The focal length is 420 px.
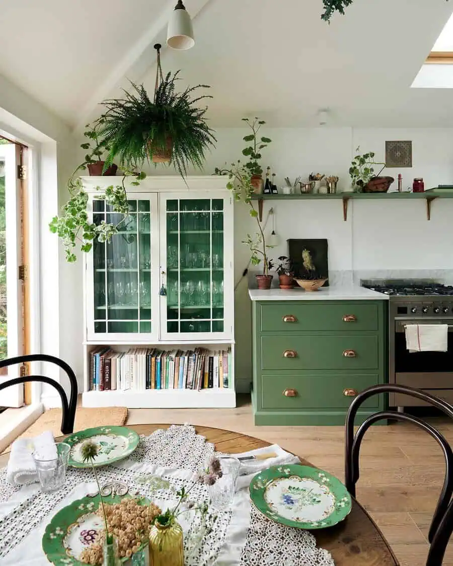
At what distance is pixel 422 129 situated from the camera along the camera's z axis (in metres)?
3.68

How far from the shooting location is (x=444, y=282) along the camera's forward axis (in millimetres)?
3709

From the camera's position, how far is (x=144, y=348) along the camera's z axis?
3.60 m

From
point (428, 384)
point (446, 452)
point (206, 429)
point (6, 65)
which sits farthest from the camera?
point (428, 384)

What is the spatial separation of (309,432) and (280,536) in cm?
218

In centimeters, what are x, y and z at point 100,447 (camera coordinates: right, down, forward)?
(-37, 49, 124)

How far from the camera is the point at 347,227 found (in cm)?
371

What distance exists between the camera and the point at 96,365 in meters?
3.42

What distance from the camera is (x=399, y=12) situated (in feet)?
8.80

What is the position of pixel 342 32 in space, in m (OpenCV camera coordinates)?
(0.78, -1.68, 2.81)

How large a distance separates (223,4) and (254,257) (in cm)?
182

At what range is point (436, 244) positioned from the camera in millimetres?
3711

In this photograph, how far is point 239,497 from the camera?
102 cm

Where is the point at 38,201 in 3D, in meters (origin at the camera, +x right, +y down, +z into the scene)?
(-1.47, -0.63, 3.26)

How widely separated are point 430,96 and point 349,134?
2.22 feet

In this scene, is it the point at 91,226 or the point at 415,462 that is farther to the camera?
the point at 91,226

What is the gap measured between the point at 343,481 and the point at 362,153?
2.71m

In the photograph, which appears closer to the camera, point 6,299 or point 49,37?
point 49,37

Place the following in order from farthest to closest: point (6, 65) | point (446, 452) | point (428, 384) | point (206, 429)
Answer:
point (428, 384) > point (6, 65) > point (206, 429) > point (446, 452)

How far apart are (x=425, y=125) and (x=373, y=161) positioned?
53 cm

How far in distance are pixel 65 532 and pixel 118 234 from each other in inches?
108

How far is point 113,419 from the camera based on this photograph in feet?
10.2
